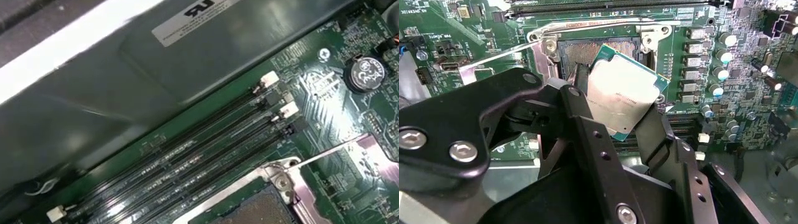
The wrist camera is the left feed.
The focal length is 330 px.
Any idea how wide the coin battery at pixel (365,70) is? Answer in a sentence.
A grasp on the coin battery at pixel (365,70) requires a jaw opening of about 0.024 metres.

